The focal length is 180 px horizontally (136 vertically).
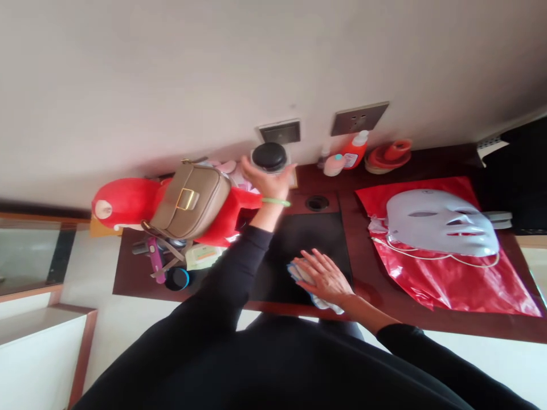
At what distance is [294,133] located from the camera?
0.430m

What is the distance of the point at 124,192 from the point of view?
1.393 ft

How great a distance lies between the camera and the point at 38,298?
127.3cm

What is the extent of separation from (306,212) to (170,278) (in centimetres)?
57.3

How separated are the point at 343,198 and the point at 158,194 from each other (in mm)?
556

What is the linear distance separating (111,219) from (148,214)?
0.096 metres

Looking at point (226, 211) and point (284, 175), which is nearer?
point (284, 175)

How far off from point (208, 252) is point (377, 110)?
609 millimetres

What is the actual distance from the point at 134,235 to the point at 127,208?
0.284 m

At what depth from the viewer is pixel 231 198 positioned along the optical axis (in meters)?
0.453

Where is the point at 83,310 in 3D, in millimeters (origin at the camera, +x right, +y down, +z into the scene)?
(-1611, 1200, 1227)

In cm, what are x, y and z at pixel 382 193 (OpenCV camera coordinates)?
(30.2, -4.4, 57.0)

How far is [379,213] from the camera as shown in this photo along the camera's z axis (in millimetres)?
559

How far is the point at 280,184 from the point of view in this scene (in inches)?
15.41

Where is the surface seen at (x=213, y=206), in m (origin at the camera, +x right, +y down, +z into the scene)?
(-0.138, 0.003, 0.386)

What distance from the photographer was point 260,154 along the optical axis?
413 mm

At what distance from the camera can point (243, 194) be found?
48.8 centimetres

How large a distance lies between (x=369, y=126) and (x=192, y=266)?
68.7 cm

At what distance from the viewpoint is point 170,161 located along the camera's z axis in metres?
0.489
